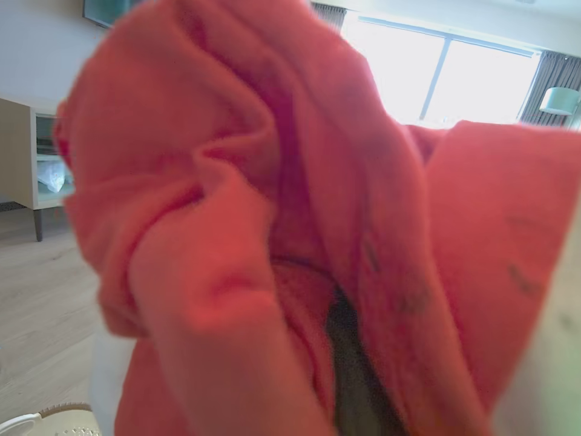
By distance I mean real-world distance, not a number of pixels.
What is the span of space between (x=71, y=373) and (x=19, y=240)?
2.548ft

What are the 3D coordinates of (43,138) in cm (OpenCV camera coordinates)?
(-100.3, -32.4, 125.9)

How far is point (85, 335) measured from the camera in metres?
0.83

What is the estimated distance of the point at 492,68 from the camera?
2.94 m

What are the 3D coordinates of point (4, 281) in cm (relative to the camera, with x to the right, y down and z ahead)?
(-88.9, 19.7, 96.2)

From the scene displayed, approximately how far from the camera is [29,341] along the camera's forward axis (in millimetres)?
771

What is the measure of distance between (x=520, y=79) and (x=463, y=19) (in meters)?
0.84

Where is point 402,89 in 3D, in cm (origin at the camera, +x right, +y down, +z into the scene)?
(125.6, -142.8, 329.5)

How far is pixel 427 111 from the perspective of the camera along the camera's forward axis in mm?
3244

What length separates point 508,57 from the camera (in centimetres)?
287.3

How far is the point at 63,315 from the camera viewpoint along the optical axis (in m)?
0.88

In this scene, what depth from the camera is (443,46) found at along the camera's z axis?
305.3 centimetres

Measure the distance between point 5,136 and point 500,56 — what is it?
3.87 metres

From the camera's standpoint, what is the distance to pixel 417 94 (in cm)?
325.2

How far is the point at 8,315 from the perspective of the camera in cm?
83.3

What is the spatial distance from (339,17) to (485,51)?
5.140 feet
